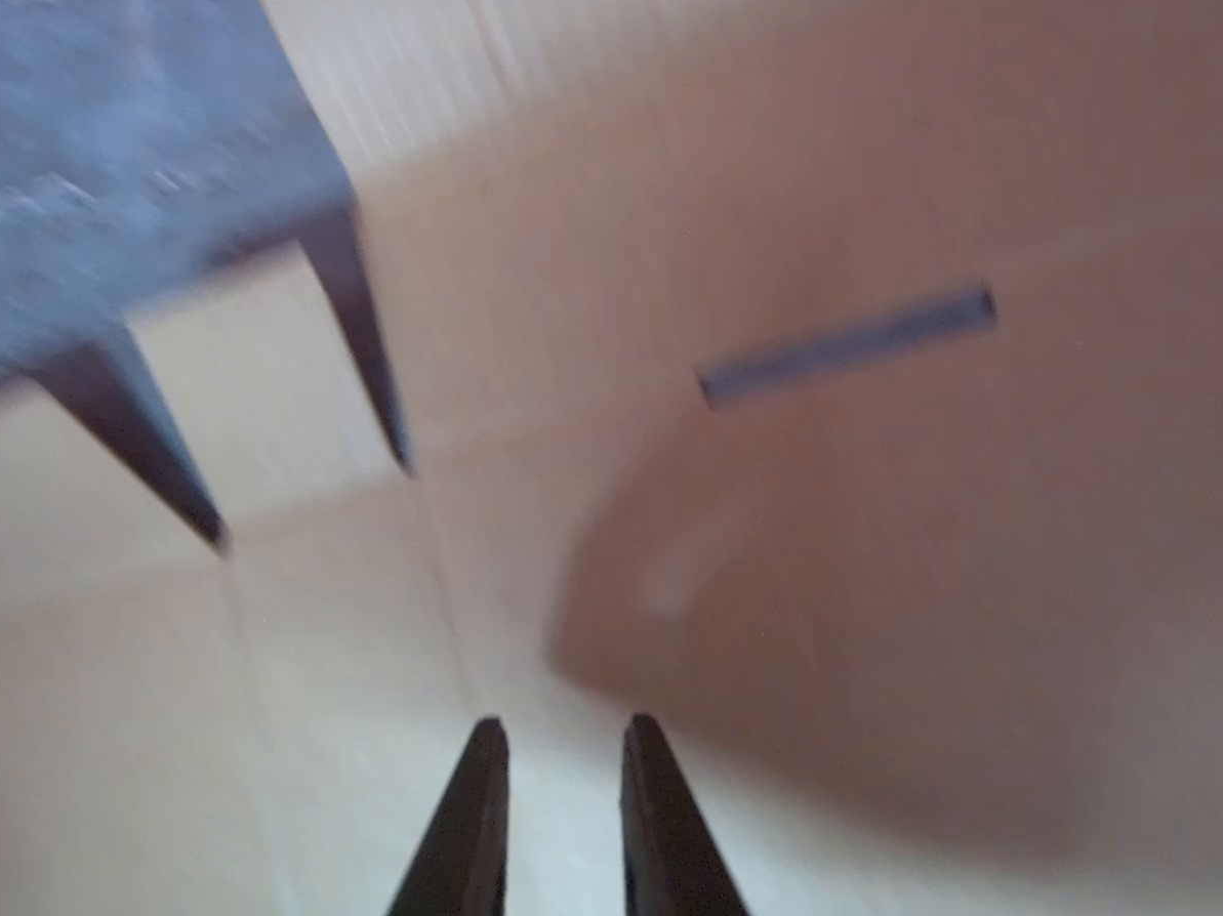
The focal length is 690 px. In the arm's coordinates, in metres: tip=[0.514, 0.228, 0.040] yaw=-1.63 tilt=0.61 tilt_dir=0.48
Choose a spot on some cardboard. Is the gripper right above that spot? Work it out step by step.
Cardboard: pixel (967, 515)
Spot straight below the gripper: (591, 697)
Error right in the image ≈ 0.055 m
Error up in the image ≈ 0.030 m
Image right, in the arm's axes = (cos(yaw), sin(yaw)) = (cos(-1.63), sin(-1.63)) = (-0.059, -0.998)
Image up, in the arm's axes = (-sin(yaw), cos(yaw)) = (0.998, -0.059)
Move = error right · image right + error up · image up = 0.055 · (-0.059, -0.998) + 0.030 · (0.998, -0.059) = (0.027, -0.057) m
Target = tip + move = (0.514, 0.228) + (0.027, -0.057) = (0.541, 0.171) m
Length of the move = √(0.027² + (-0.057)²) = 0.063 m
Lined up (within 0.02 m)? 0.063 ≥ 0.02, so no
